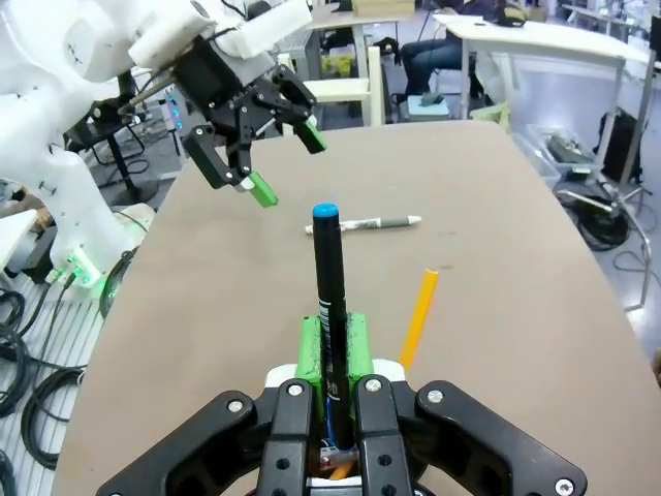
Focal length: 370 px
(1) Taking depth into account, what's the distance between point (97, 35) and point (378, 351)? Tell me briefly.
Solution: From point (97, 35) to point (378, 351) it is 40.1 centimeters.
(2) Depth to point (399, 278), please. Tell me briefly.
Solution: The distance between the lens and point (399, 278) is 38.5 centimeters.
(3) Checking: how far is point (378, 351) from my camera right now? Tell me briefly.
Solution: Point (378, 351) is at a depth of 32.6 centimeters.
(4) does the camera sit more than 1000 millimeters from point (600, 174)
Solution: yep
